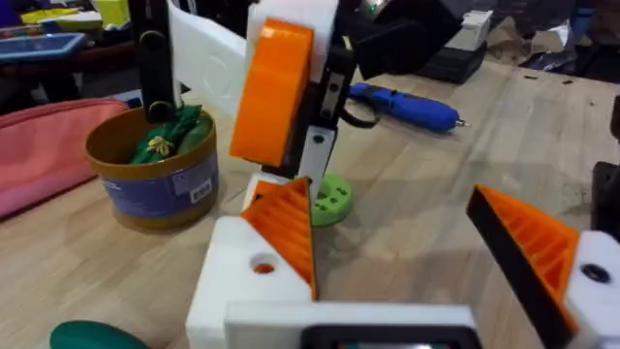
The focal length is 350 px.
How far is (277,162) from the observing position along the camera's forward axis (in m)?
0.149

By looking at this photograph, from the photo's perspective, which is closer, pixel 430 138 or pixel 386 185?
pixel 386 185

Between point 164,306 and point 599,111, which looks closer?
point 164,306

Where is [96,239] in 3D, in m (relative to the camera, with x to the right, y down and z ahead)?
(-0.236, 0.069, 0.394)

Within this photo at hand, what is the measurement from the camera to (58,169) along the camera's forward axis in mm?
453

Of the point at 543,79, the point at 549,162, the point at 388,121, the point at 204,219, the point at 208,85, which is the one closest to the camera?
the point at 208,85

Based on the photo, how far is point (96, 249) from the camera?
1.259ft

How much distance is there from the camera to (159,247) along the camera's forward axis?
384 millimetres

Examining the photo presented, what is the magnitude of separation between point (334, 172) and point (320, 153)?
0.259 m

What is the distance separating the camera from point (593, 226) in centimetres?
40.2

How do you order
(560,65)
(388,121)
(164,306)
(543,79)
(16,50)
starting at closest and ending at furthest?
(164,306)
(388,121)
(543,79)
(560,65)
(16,50)

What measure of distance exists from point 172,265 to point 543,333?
0.334 metres

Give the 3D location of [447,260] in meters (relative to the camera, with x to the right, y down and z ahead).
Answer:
(0.146, 0.086, 0.369)

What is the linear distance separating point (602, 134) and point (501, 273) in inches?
15.97

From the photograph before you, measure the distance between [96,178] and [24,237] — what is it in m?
0.114

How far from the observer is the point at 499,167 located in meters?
0.504

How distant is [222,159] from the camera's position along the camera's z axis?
0.524m

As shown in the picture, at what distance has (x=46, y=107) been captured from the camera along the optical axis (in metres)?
0.457

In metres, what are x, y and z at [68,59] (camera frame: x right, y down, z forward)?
(-0.826, -0.409, 1.219)

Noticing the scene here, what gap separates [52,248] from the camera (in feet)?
1.260

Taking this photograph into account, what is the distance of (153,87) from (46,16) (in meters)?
1.814

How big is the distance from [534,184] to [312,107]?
0.394 m

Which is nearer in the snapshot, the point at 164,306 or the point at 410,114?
the point at 164,306
